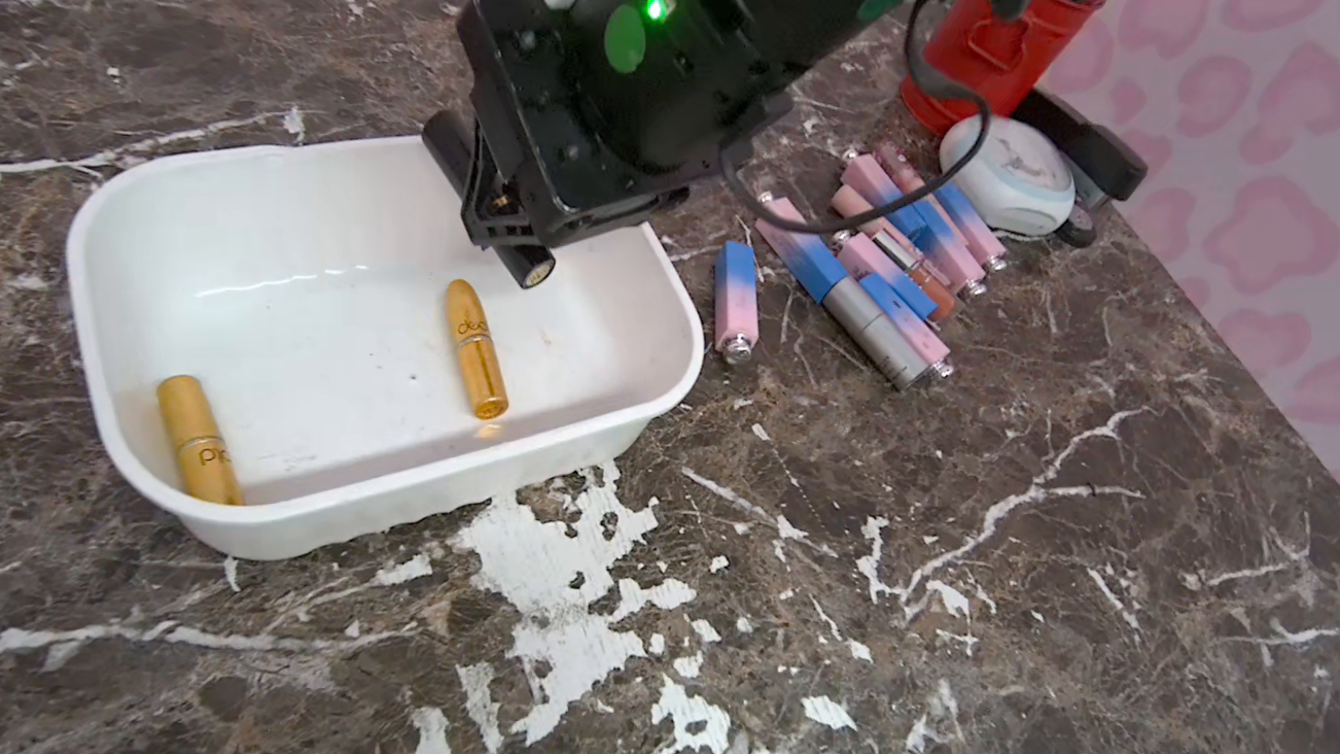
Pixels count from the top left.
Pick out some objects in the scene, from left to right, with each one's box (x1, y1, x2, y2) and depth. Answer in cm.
1. white plastic tray: [67, 138, 703, 559], 35.1 cm
2. pink and blue tube: [714, 241, 759, 365], 40.7 cm
3. pink and blue tube: [842, 155, 984, 295], 49.8 cm
4. pink and blue tube: [859, 273, 953, 378], 43.5 cm
5. pink and blue tube: [875, 141, 1008, 272], 50.9 cm

